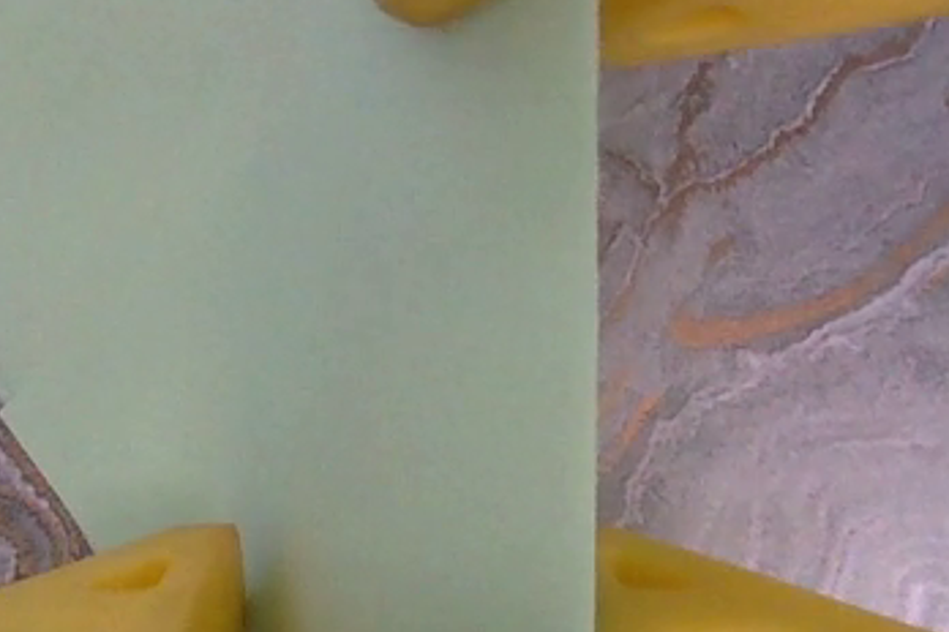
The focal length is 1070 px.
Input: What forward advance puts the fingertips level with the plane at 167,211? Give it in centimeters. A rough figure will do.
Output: Approx. 2 centimeters.
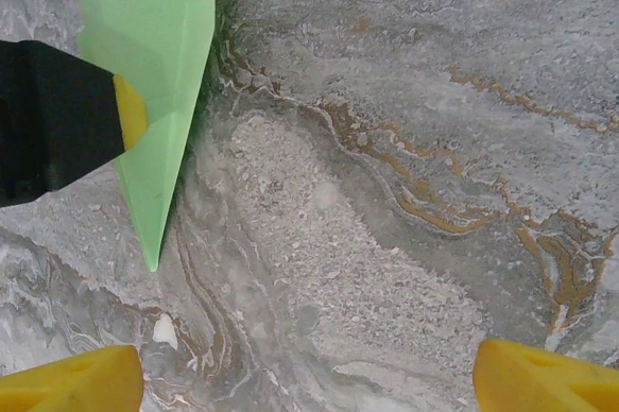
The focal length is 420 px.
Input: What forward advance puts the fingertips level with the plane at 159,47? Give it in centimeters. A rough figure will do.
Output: Approx. 18 centimeters.
